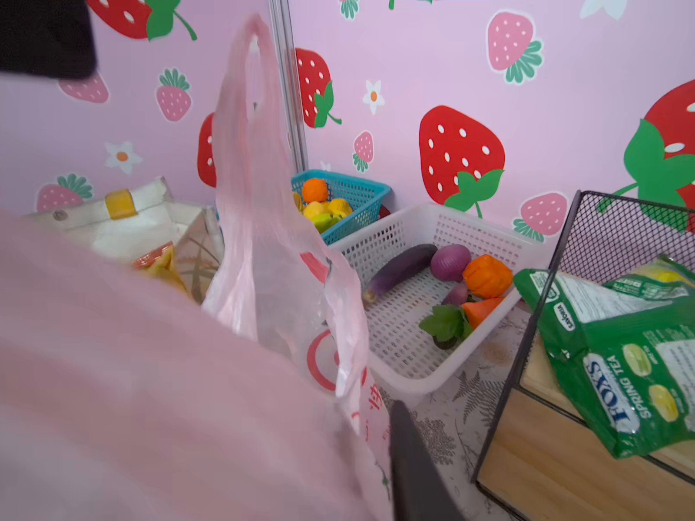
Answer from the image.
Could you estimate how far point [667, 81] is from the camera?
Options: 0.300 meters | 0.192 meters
0.300 meters
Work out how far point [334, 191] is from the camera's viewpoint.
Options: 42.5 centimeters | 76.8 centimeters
76.8 centimeters
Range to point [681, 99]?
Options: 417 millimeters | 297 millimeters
297 millimeters
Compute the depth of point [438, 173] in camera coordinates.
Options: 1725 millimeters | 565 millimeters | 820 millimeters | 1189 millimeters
565 millimeters
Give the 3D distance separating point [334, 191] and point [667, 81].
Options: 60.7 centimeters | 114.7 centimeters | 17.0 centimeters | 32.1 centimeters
60.7 centimeters
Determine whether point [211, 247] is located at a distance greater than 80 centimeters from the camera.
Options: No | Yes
No
